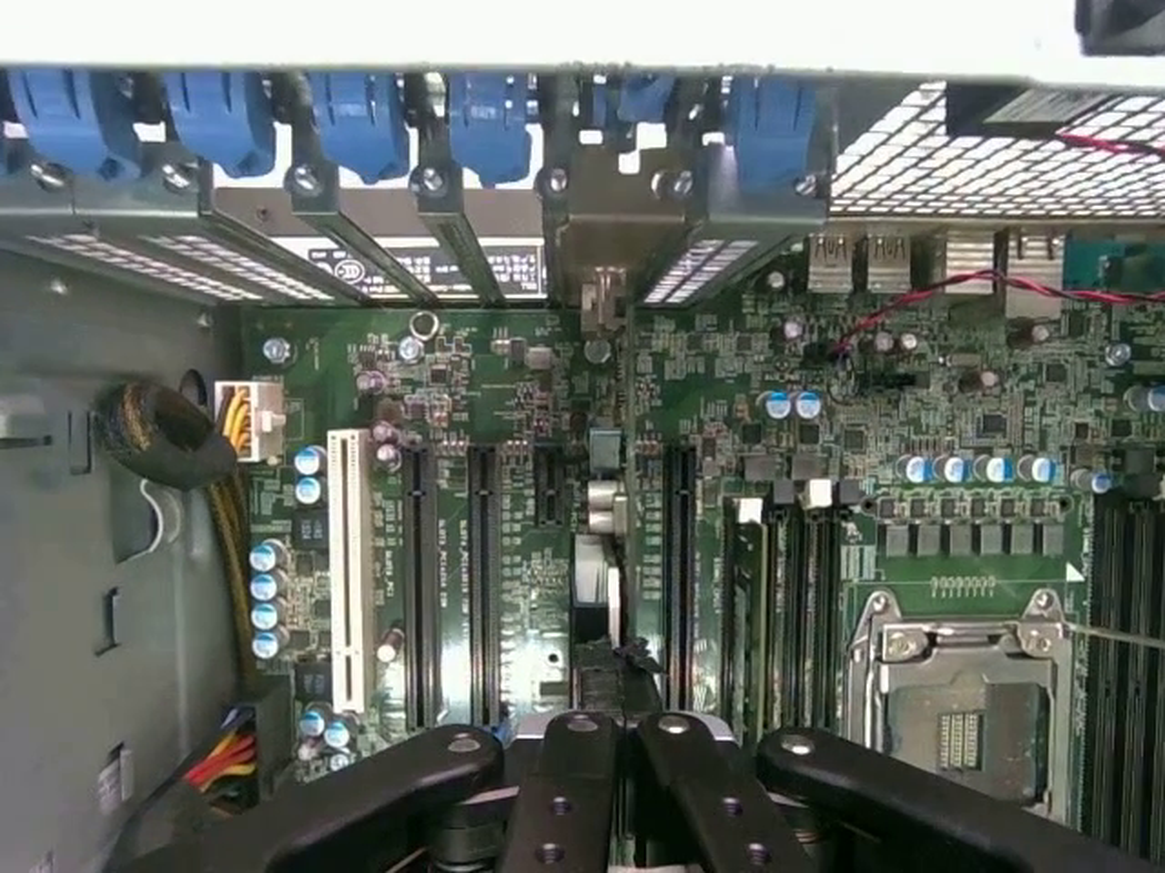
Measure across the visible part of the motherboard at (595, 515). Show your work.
Actual size ≈ 28.1 cm
Edges: (252, 496), (1123, 546)
Apparent size = √((1123 − 252)² + (546 − 496)²) = 872 px
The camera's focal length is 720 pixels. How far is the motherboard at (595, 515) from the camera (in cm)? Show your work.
Distance = focal length × actual size / apparent size = 720 × 28.1 / 872 = 23.2 cm
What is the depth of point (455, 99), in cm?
10.1
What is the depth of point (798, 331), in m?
0.217
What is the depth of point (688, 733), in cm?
10.5
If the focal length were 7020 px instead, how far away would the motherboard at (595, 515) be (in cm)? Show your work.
Distance = focal length × actual size / apparent size = 7020 × 28.1 / 872 = 226.2 cm
